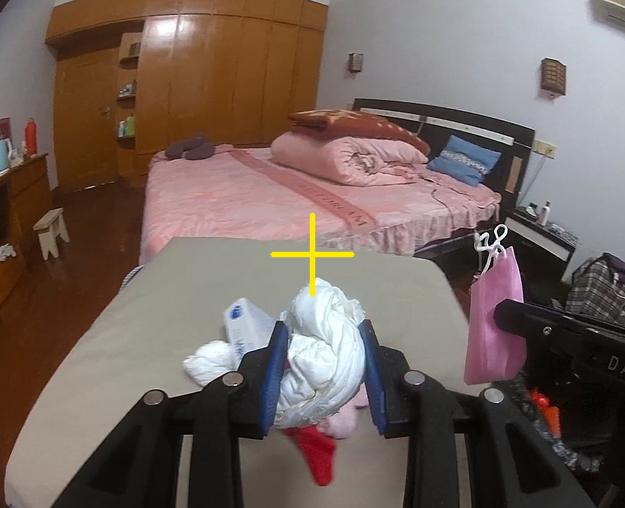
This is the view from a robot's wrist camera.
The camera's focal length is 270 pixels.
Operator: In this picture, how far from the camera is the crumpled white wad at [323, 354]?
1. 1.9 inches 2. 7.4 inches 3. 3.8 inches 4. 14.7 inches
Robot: 3
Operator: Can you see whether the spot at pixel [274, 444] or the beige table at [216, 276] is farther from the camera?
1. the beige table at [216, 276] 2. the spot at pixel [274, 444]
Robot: 1
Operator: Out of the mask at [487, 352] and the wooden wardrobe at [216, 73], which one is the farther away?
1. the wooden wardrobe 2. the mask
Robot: 1
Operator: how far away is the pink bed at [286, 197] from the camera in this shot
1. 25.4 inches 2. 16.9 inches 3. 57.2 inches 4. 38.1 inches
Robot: 4
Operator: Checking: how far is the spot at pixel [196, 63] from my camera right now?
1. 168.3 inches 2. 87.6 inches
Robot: 2
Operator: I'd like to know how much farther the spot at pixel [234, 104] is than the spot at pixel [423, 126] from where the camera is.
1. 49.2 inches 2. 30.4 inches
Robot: 2
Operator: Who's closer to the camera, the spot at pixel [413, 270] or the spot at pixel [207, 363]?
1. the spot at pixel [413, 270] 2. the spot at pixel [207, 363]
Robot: 2
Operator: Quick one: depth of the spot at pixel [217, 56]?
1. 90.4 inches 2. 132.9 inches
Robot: 1
